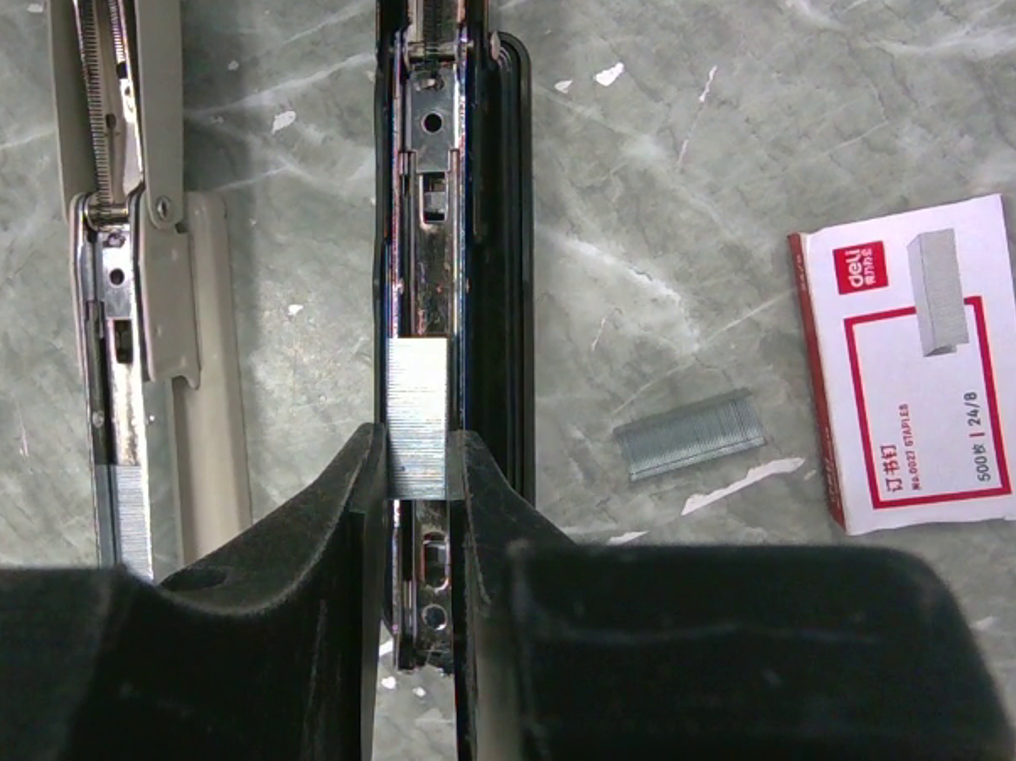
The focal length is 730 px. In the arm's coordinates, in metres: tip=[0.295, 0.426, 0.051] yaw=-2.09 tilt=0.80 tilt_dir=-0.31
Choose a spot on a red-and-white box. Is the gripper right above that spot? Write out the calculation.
Red-and-white box: at (907, 273)
Where the gripper would land: (423, 444)
Error right in the picture ≈ 0.098 m
Error up in the picture ≈ 0.035 m
Picture right, in the arm's axes = (cos(yaw), sin(yaw)) = (cos(-2.09), sin(-2.09)) = (-0.496, -0.868)
Picture up, in the arm's axes = (-sin(yaw), cos(yaw)) = (0.868, -0.496)
Move = error right × picture right + error up × picture up = 0.098 × (-0.496, -0.868) + 0.035 × (0.868, -0.496) = (-0.018, -0.102) m
New position = tip + move = (0.295, 0.426) + (-0.018, -0.102) = (0.277, 0.324) m
Distance to move = √((-0.018)² + (-0.102)²) = 0.104 m
Lined up (within 0.02 m)? 0.104 ≥ 0.02, so no
